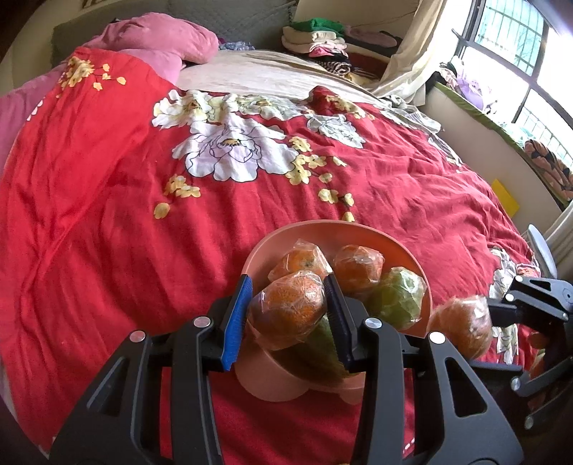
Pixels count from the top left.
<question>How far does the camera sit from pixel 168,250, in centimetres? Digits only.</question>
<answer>14.7</answer>
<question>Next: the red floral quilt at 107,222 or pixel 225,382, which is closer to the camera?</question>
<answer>pixel 225,382</answer>
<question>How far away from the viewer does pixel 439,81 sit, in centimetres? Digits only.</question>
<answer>121.6</answer>
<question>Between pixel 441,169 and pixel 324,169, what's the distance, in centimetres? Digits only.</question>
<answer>30.0</answer>
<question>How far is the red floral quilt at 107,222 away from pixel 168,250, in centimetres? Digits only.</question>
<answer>7.6</answer>
